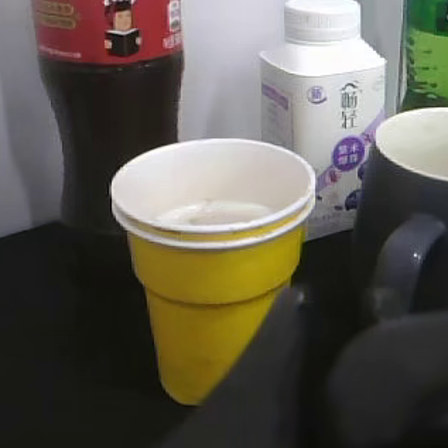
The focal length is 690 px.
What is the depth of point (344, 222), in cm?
37.6
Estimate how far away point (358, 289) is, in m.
0.313
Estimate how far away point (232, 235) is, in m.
0.223
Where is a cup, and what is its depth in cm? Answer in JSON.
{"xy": [211, 211], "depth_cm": 28.4}
